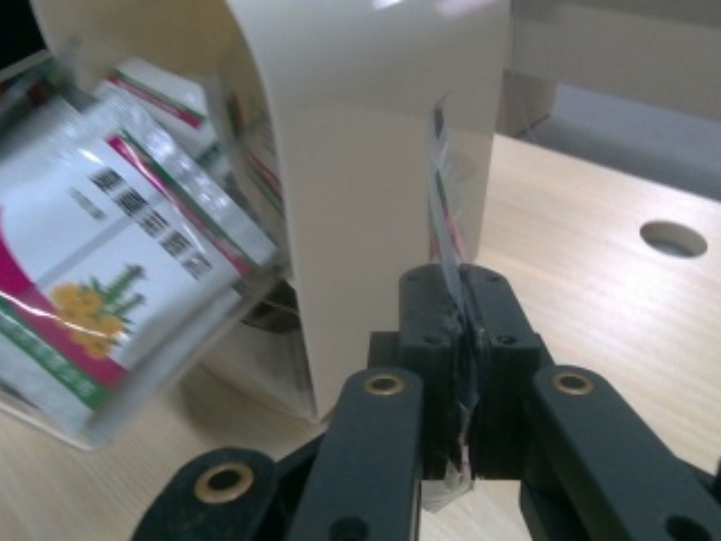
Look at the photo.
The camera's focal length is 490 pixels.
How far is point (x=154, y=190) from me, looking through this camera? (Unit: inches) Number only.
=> 6.1
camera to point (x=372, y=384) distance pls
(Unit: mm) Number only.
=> 73
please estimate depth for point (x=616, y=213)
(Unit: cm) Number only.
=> 38.7
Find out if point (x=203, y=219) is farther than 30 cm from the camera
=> No.
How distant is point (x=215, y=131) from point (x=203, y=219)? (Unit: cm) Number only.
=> 5.3
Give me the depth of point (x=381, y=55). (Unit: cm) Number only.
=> 16.3
